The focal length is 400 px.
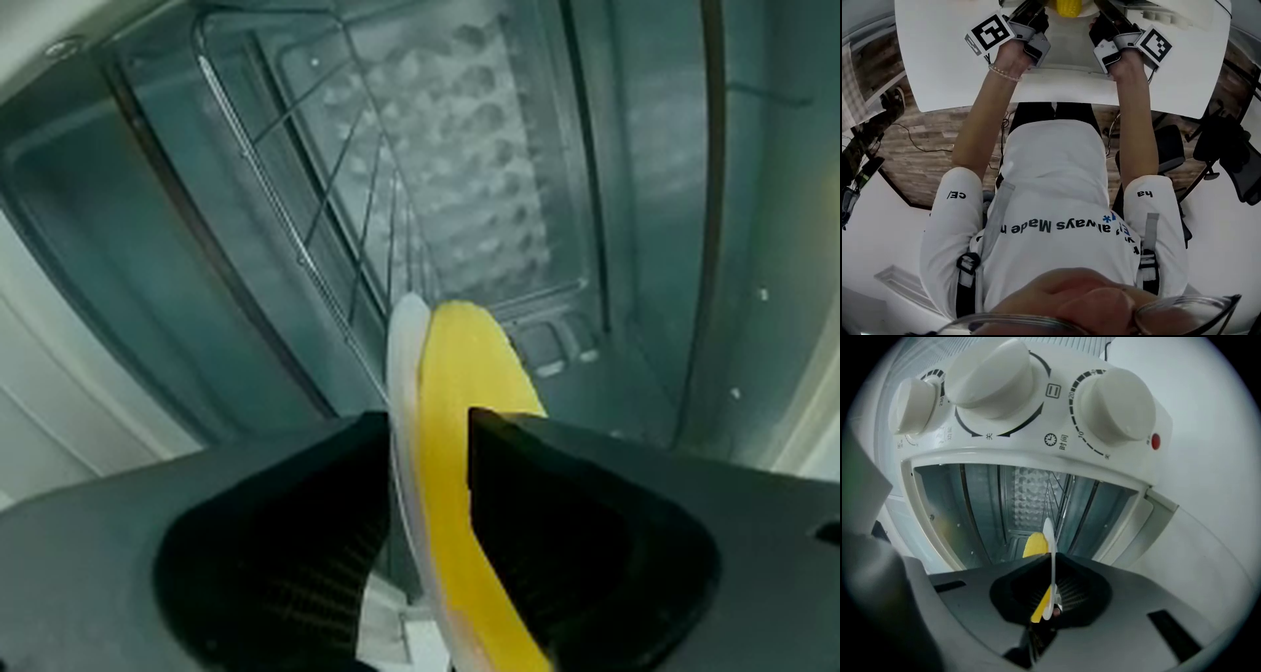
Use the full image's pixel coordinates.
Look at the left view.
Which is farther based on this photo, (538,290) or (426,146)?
(538,290)

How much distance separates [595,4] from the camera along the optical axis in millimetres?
179

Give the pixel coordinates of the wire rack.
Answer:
[317,133]

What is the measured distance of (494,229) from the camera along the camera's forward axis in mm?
346

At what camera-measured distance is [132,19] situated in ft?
0.163

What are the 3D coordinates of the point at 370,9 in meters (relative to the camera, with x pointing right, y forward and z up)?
(-0.035, 0.211, 0.216)

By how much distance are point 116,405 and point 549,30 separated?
31.1 cm

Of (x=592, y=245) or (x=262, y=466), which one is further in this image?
(x=592, y=245)

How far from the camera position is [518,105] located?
0.265 meters

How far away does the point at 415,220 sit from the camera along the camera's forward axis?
1.112 feet

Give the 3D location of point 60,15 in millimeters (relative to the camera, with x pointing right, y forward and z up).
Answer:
(-58, 36, 45)

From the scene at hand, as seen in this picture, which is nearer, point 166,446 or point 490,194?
point 166,446

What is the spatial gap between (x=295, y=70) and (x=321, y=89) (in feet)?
0.080

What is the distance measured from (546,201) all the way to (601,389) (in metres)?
0.167

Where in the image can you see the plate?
(400,349)

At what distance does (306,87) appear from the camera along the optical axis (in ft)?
0.812

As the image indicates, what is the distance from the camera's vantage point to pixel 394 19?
0.715 feet

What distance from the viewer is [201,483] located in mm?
73

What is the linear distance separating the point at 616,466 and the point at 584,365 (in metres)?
0.294
